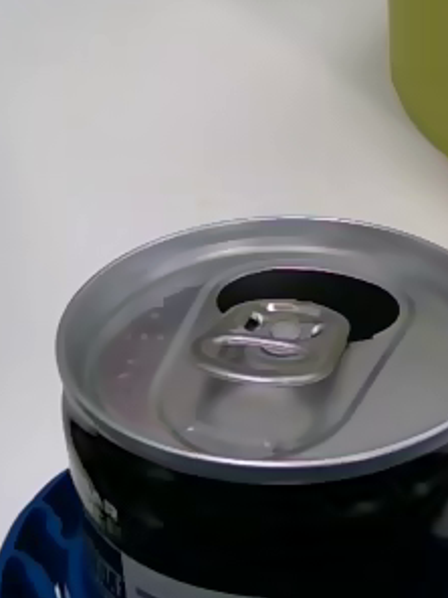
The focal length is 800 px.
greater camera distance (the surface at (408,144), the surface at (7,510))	the surface at (408,144)
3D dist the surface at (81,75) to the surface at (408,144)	18 cm
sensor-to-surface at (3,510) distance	32 cm
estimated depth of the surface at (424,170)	38 cm
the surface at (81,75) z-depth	42 cm
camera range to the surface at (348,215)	37 cm
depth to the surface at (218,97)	41 cm
